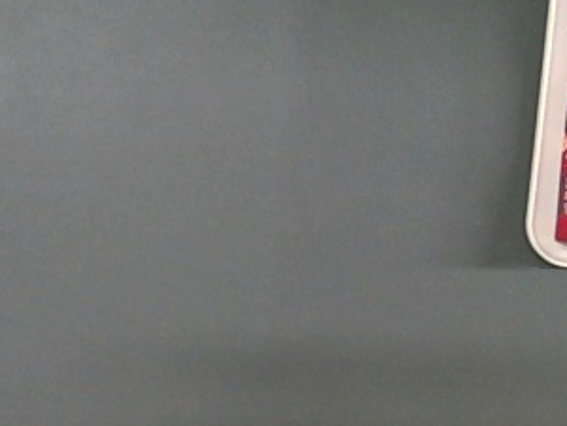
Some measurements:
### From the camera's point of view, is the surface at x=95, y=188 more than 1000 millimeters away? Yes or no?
No

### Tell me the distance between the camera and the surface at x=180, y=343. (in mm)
562 millimeters or so.

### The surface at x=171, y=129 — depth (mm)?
Its depth is about 552 millimeters.

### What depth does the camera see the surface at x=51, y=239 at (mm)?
Roughly 544 millimeters from the viewpoint.

